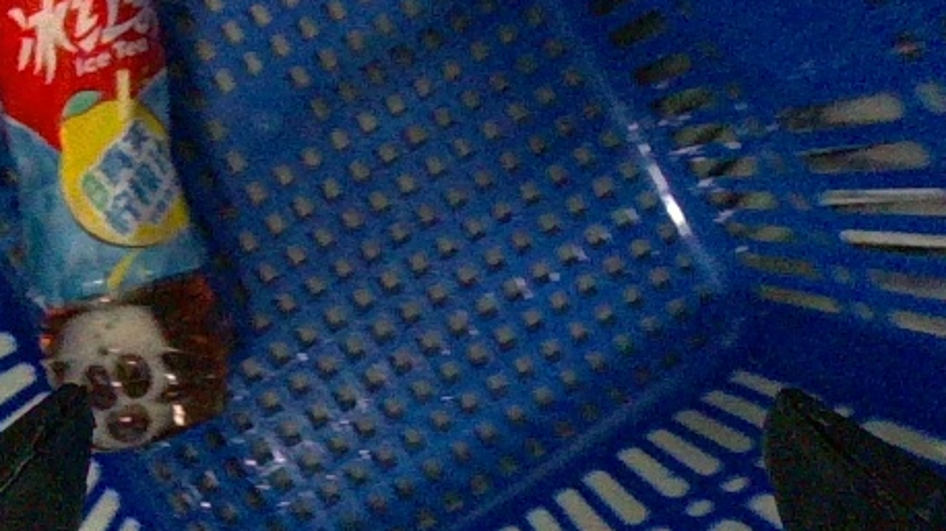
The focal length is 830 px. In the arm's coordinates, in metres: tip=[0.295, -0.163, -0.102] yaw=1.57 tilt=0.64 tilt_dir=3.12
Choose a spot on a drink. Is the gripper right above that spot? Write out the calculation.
Drink: pixel (96, 162)
Spot straight below the gripper: (361, 352)
Offset right in the picture ≈ -0.092 m
Offset up in the picture ≈ 0.064 m
Picture right, in the arm's axes = (cos(yaw), sin(yaw)) = (cos(1.57), sin(1.57)) = (0.001, 1.000)
Picture up, in the arm's axes = (-sin(yaw), cos(yaw)) = (-1.000, 0.001)
Move = offset right * picture right + offset up * picture up = -0.092 * (0.001, 1.000) + 0.064 * (-1.000, 0.001) = (-0.064, -0.092) m
New position = tip + move = (0.295, -0.163) + (-0.064, -0.092) = (0.231, -0.255) m
Length of the move = sqrt((-0.064)^2 + (-0.092)^2) = 0.112 m
Lined up (within 0.02 m)? 0.112 >= 0.02, so no
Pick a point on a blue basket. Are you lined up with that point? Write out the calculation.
Blue basket: pixel (849, 38)
Spot straight below the gripper: (361, 352)
Offset right in the picture ≈ 0.127 m
Offset up in the picture ≈ 0.089 m
Picture right, in the arm's axes = (cos(yaw), sin(yaw)) = (cos(1.57), sin(1.57)) = (0.001, 1.000)
Picture up, in the arm's axes = (-sin(yaw), cos(yaw)) = (-1.000, 0.001)
Move = offset right * picture right + offset up * picture up = 0.127 * (0.001, 1.000) + 0.089 * (-1.000, 0.001) = (-0.089, 0.127) m
New position = tip + move = (0.295, -0.163) + (-0.089, 0.127) = (0.206, -0.036) m
Length of the move = sqrt((-0.089)^2 + 0.127^2) = 0.155 m
Lined up (within 0.02 m)? 0.155 >= 0.02, so no
